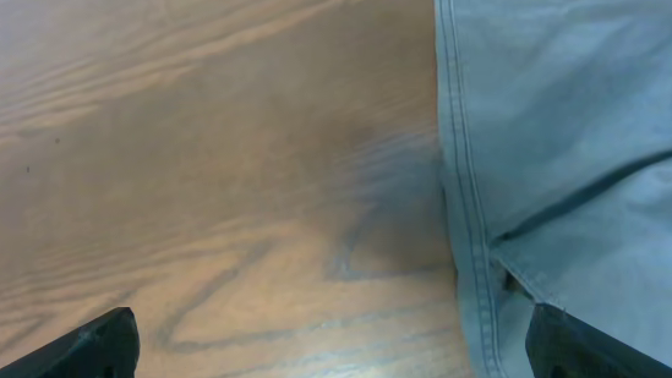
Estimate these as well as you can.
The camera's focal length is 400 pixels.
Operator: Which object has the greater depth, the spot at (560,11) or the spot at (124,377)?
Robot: Comparing the spot at (560,11) with the spot at (124,377), the object at greater depth is the spot at (560,11).
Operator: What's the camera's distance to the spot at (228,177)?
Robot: The range from the camera to the spot at (228,177) is 12.2 inches.
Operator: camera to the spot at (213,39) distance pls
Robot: The camera is separated from the spot at (213,39) by 14.2 inches.
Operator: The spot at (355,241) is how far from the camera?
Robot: The distance between the camera and the spot at (355,241) comes out to 10.6 inches.
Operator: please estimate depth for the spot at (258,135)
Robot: The spot at (258,135) has a depth from the camera of 12.4 inches.
